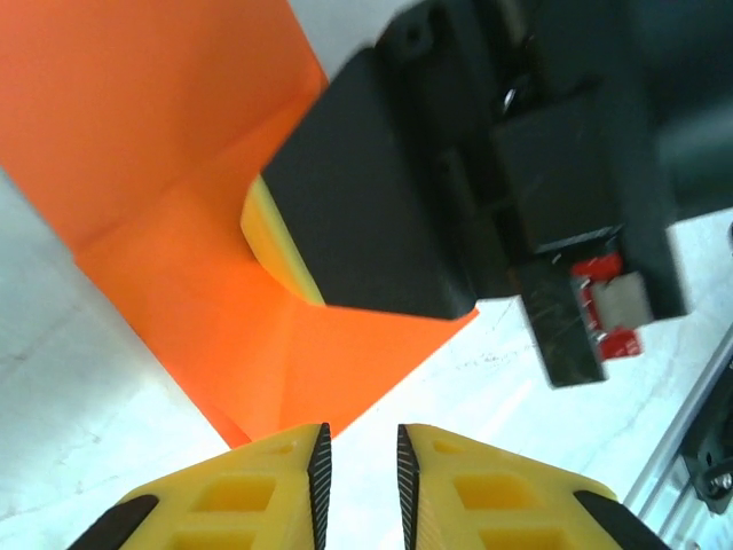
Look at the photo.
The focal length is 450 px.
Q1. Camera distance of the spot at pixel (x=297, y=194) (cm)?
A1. The depth is 10.0 cm.

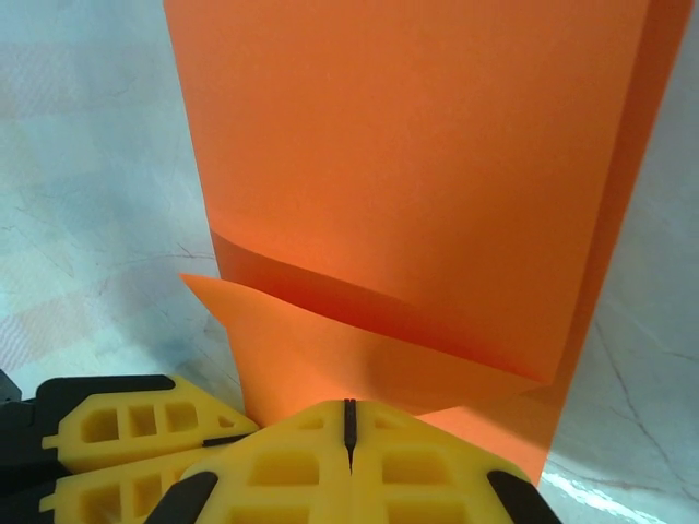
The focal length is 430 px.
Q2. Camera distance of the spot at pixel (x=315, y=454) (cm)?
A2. The depth is 7.0 cm.

